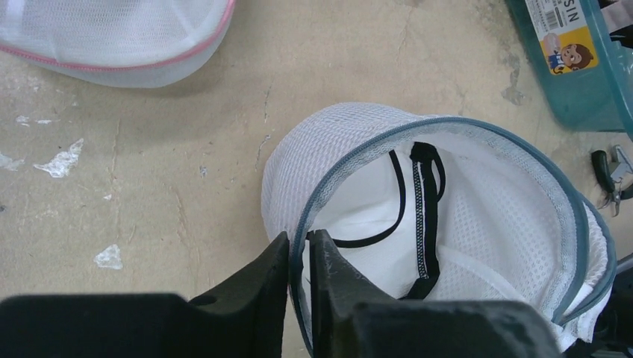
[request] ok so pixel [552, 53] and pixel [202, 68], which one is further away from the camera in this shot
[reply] pixel [552, 53]
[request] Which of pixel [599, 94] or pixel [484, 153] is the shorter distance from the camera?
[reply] pixel [484, 153]
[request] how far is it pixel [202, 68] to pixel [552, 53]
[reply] 0.351 meters
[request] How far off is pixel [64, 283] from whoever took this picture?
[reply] 0.208 meters
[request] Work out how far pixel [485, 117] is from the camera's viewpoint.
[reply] 0.345 meters
